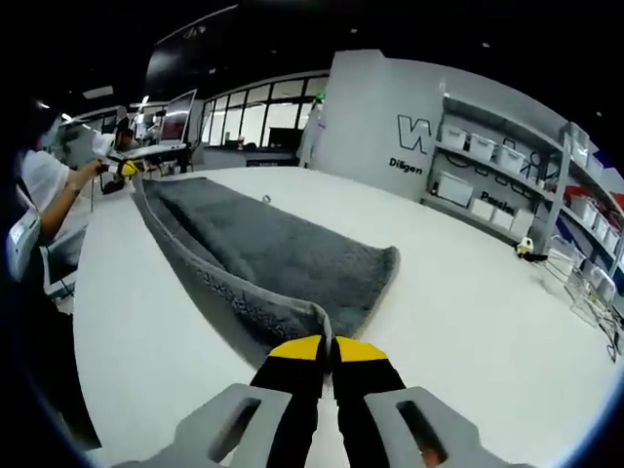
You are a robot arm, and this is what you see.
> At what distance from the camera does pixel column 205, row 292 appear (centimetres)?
18.8 cm
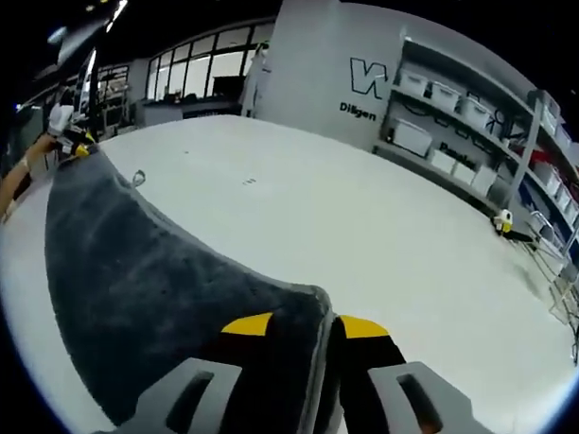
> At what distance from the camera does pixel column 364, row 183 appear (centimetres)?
41.1 cm
